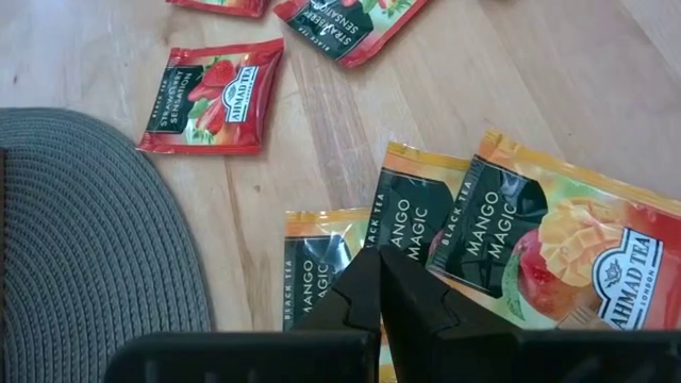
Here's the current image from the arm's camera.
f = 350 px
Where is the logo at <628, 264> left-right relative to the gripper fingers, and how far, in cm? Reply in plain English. Just about 8.6cm right.
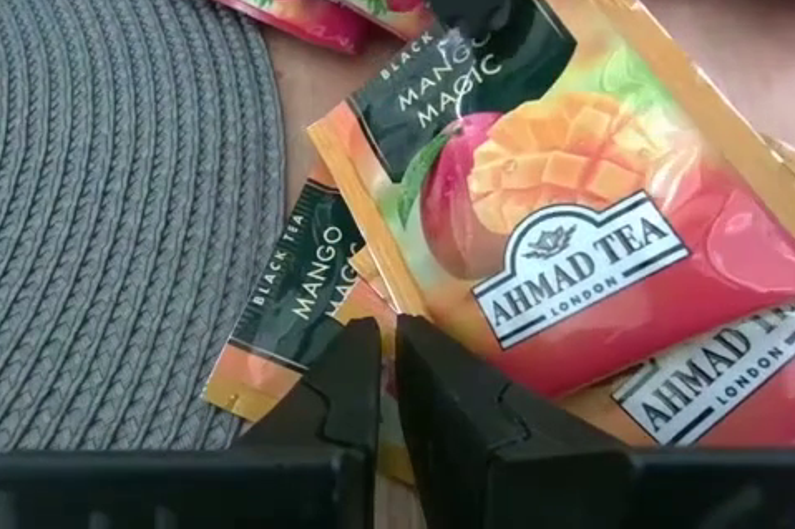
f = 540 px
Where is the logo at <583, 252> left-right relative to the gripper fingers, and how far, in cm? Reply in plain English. Just about 3.6cm right.
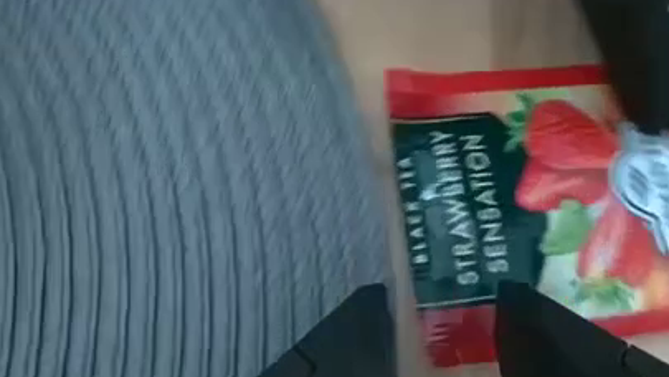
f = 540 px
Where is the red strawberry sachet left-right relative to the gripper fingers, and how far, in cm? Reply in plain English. Just about 3.1cm right.
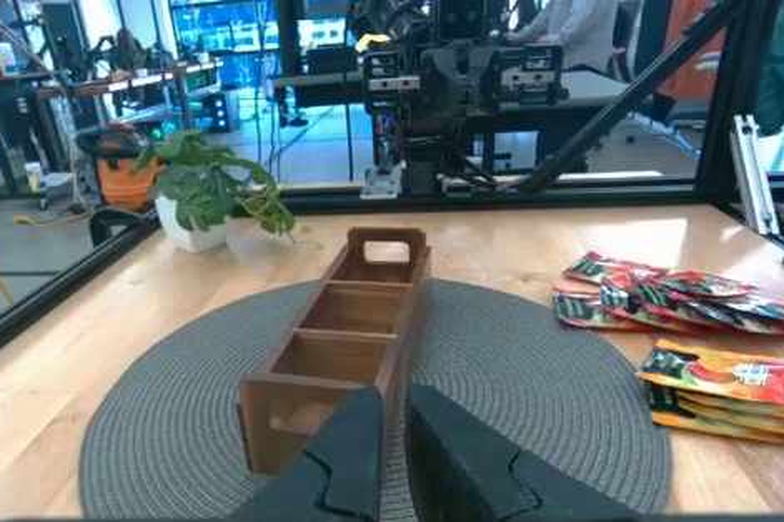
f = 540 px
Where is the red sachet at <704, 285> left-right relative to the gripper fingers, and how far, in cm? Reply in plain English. Just about 28.2cm right.
